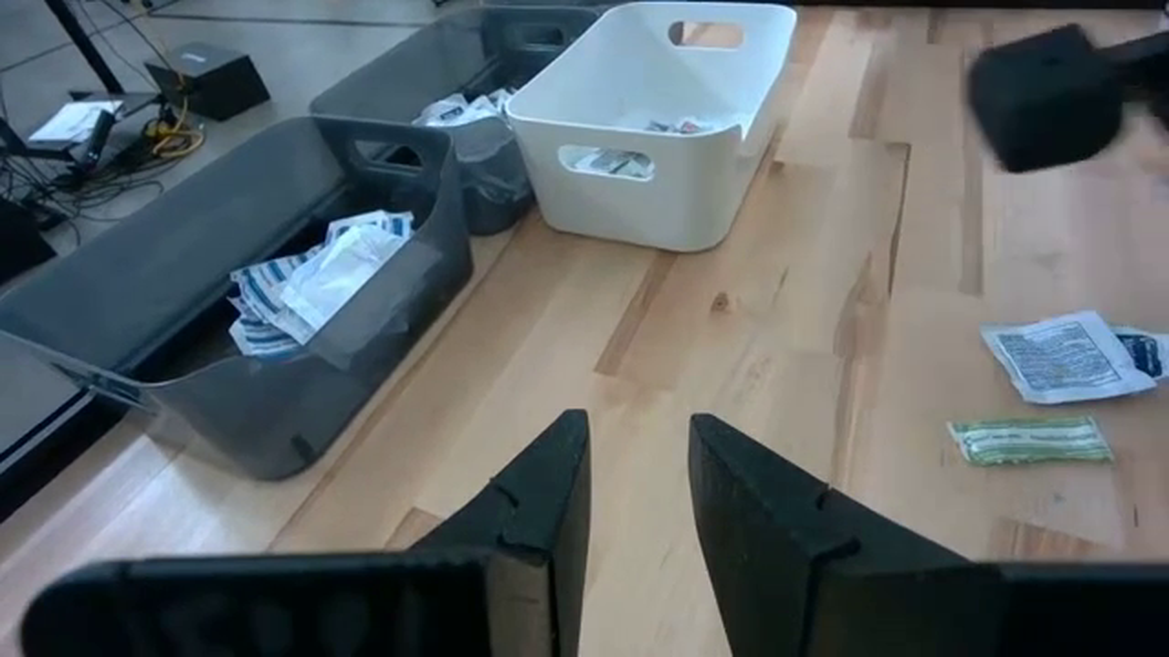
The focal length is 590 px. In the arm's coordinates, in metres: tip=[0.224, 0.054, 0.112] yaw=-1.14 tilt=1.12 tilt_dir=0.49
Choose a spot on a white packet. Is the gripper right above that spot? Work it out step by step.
White packet: pixel (1065, 358)
Spot straight below the gripper: below the picture
Error right in the picture ≈ 0.190 m
Error up in the picture ≈ 0.115 m
Picture right, in the arm's axes = (cos(yaw), sin(yaw)) = (cos(-1.14), sin(-1.14)) = (0.418, -0.909)
Picture up, in the arm's axes = (-sin(yaw), cos(yaw)) = (0.909, 0.418)
Move = error right · picture right + error up · picture up = 0.190 · (0.418, -0.909) + 0.115 · (0.909, 0.418) = (0.184, -0.125) m
New position = tip + move = (0.224, 0.054) + (0.184, -0.125) = (0.408, -0.071) m
Length of the move = √(0.184² + (-0.125)²) = 0.222 m
Lined up (within 0.02 m)? 0.222 ≥ 0.02, so no
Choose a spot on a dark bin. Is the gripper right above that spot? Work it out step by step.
Dark bin: pixel (119, 312)
Spot straight below the gripper: below the picture
Error right in the picture ≈ -0.270 m
Error up in the picture ≈ 0.158 m
Picture right, in the arm's axes = (cos(yaw), sin(yaw)) = (cos(-1.14), sin(-1.14)) = (0.418, -0.909)
Picture up, in the arm's axes = (-sin(yaw), cos(yaw)) = (0.909, 0.418)
Move = error right · picture right + error up · picture up = -0.270 · (0.418, -0.909) + 0.158 · (0.909, 0.418) = (0.031, 0.311) m
New position = tip + move = (0.224, 0.054) + (0.031, 0.311) = (0.255, 0.365) m
Length of the move = √(0.031² + 0.311²) = 0.313 m
Lined up (within 0.02 m)? 0.313 ≥ 0.02, so no
